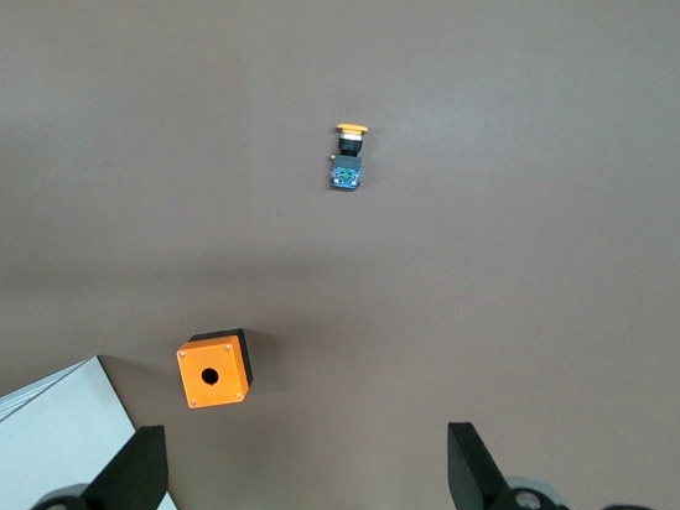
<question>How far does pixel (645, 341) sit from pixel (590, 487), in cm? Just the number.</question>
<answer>22.3</answer>
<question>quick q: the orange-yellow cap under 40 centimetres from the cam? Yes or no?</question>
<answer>No</answer>
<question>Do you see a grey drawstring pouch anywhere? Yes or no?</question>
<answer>No</answer>
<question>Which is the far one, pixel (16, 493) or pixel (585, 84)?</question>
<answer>pixel (585, 84)</answer>
